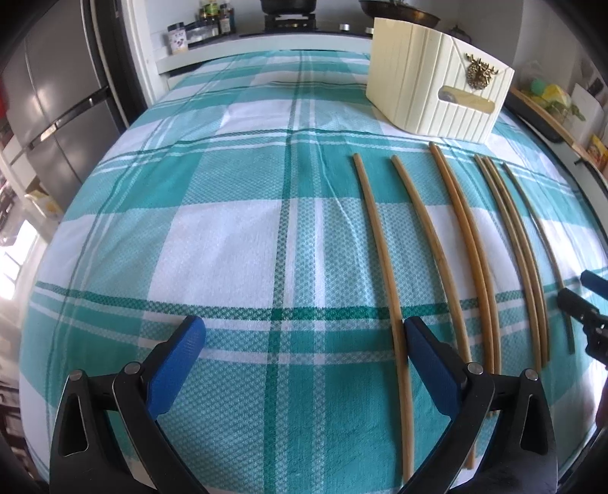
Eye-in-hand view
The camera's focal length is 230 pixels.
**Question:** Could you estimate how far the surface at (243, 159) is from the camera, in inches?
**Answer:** 7.1

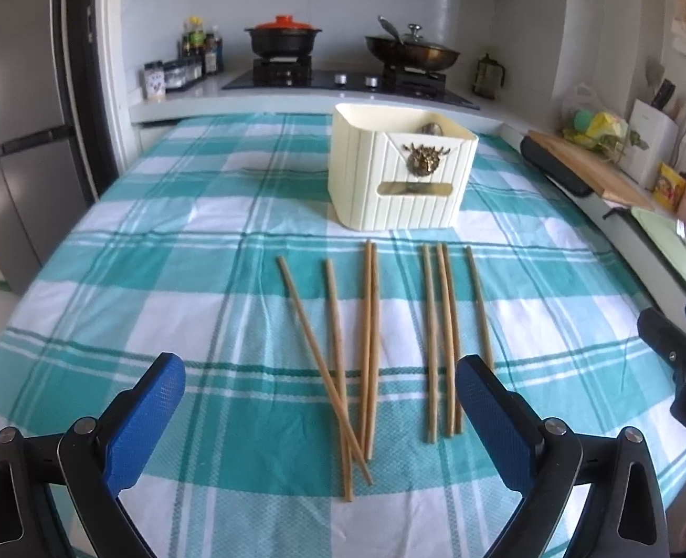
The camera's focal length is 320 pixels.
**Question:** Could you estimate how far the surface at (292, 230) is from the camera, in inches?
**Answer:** 14.5

